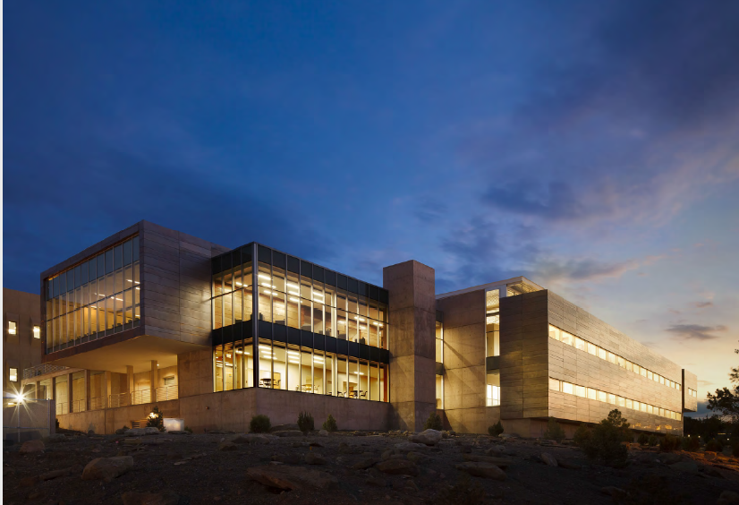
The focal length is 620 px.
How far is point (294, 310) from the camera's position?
38.1 m

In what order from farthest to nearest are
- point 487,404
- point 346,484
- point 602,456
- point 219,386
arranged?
point 487,404 > point 219,386 > point 602,456 > point 346,484

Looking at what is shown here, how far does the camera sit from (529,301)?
148 ft

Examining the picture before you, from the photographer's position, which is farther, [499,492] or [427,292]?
[427,292]

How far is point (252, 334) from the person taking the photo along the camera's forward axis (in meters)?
34.9

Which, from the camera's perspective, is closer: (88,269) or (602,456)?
(602,456)

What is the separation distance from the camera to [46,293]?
43406 mm

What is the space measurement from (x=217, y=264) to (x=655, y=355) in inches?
2035

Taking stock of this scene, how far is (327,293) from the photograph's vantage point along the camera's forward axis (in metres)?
41.1

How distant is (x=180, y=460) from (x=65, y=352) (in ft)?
93.8

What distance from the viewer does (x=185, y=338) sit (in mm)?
36312

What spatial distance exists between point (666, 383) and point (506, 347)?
35895 millimetres

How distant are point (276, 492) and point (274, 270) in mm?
25119

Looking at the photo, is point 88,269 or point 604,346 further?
point 604,346

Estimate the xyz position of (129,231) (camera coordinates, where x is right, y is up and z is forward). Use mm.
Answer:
(-14111, 1235, 36438)

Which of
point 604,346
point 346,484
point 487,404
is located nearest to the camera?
point 346,484

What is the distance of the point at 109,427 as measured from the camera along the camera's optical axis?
40531mm

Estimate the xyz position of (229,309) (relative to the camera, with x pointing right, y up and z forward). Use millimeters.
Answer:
(-8345, -3386, 36969)

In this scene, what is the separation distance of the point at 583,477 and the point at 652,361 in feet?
178

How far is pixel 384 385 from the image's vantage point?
4422 cm

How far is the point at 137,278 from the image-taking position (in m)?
35.8

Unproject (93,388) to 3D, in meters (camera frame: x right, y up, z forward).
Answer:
(-20.55, -10.09, 46.19)

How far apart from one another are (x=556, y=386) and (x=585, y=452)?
2428 centimetres
